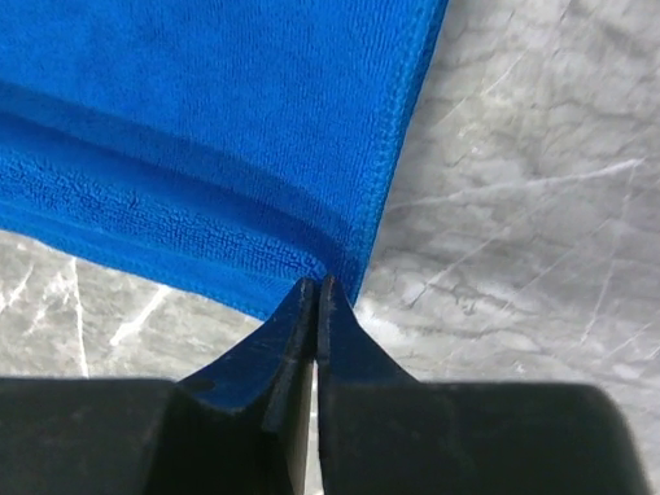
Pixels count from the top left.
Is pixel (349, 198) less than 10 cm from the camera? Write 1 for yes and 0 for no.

0

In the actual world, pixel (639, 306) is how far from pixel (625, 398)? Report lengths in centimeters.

4.3 cm

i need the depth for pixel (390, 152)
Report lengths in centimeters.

14.9 cm

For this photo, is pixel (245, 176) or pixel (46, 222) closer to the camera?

pixel (245, 176)

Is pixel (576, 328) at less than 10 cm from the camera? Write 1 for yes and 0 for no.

0

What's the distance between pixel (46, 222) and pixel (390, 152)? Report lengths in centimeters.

14.3 cm

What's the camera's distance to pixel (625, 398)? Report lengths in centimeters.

19.0 cm

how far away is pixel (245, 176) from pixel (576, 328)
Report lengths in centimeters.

12.6 cm

